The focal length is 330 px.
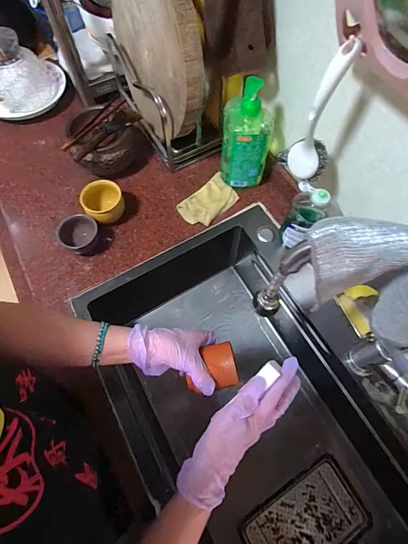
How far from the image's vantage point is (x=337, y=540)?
692 millimetres

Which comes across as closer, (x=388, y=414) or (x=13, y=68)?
(x=388, y=414)

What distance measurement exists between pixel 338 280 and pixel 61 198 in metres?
0.635

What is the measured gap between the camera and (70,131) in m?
0.687

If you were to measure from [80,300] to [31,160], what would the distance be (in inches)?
15.27

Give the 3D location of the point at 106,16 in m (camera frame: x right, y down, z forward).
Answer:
(-0.224, -0.590, 0.701)

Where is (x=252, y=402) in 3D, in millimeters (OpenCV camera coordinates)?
(58, 150, 410)

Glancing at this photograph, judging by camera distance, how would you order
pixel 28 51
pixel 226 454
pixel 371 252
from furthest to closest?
1. pixel 28 51
2. pixel 226 454
3. pixel 371 252

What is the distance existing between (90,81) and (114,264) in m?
0.465

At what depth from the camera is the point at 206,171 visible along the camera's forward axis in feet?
2.511

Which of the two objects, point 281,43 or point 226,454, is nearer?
point 226,454

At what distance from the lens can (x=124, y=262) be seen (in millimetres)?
680

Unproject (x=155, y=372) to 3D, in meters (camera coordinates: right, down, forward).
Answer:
(-0.065, 0.132, 0.472)

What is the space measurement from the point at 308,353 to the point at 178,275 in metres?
0.374

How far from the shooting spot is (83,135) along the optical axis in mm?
670

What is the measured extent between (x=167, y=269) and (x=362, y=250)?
1.564ft

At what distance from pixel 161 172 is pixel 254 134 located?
0.835ft

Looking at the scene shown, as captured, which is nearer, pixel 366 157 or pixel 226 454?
pixel 226 454

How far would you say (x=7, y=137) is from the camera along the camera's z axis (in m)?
0.788

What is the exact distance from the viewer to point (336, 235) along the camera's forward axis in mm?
278

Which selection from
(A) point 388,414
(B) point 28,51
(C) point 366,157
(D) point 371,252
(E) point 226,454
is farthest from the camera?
(B) point 28,51

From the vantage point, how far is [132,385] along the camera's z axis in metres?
0.618

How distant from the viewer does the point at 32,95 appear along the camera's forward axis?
82.0 cm
